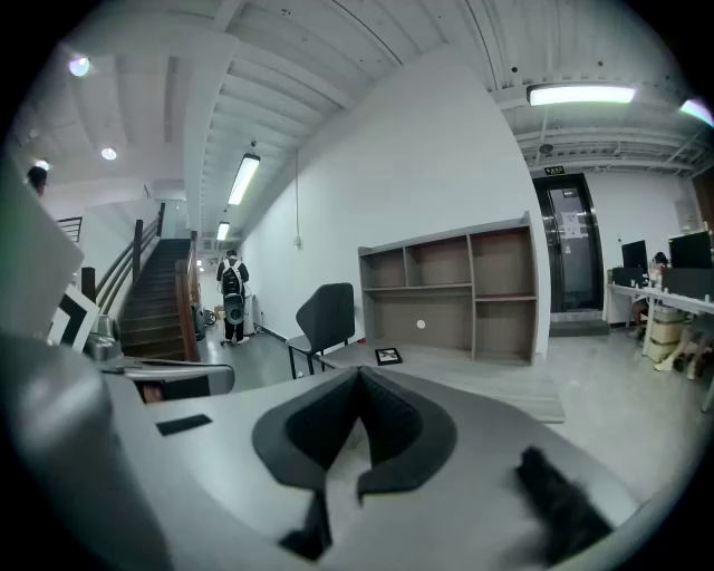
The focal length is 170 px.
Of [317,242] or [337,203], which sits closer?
[337,203]

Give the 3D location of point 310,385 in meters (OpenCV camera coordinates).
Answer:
(-0.026, 0.052, 0.079)

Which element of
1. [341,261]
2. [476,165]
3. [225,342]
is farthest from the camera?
[225,342]

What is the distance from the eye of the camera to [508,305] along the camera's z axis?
2.039 feet

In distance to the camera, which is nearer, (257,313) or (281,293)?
(281,293)

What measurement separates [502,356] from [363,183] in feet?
4.506

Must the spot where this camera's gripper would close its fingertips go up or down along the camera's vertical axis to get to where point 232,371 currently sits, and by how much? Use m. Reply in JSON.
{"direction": "down", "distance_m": 0.032}

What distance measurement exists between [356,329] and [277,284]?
161.3cm

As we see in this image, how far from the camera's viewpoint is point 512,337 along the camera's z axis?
0.605 meters

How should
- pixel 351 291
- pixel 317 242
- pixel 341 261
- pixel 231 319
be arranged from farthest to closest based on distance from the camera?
1. pixel 231 319
2. pixel 317 242
3. pixel 341 261
4. pixel 351 291

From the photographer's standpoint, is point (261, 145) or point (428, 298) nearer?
point (428, 298)

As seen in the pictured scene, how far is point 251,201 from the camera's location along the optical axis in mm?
2855

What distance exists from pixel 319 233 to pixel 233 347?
231.8 cm

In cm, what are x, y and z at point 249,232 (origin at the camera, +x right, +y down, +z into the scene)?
(-254.9, -122.2, 336.9)

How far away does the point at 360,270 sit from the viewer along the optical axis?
1.031 m

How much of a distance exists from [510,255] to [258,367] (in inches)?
95.35

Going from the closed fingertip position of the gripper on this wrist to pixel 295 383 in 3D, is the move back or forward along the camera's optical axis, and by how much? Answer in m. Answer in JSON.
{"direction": "back", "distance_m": 0.026}

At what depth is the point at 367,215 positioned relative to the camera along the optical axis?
1.146 metres

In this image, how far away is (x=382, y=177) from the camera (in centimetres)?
103.9

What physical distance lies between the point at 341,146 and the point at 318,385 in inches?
70.49

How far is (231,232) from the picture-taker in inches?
148.17

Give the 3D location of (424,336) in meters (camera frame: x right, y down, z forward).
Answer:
(0.370, 0.292, 0.915)

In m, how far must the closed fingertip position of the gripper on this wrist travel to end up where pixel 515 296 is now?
0.788

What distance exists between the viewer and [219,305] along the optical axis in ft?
12.030

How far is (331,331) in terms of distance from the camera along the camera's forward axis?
3.426 ft

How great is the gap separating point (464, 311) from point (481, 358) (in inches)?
9.43

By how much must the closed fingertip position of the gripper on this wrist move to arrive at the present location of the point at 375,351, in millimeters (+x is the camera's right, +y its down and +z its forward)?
(88, 304, 763)
